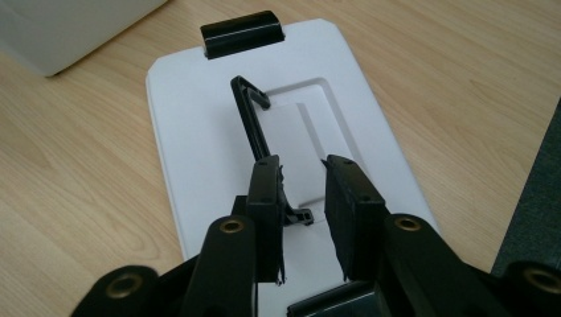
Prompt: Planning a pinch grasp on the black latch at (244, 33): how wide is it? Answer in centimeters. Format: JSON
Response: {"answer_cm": 2.8}

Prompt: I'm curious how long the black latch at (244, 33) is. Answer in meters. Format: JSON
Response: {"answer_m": 0.064}

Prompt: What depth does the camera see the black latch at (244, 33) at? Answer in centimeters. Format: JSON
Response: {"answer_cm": 23.7}

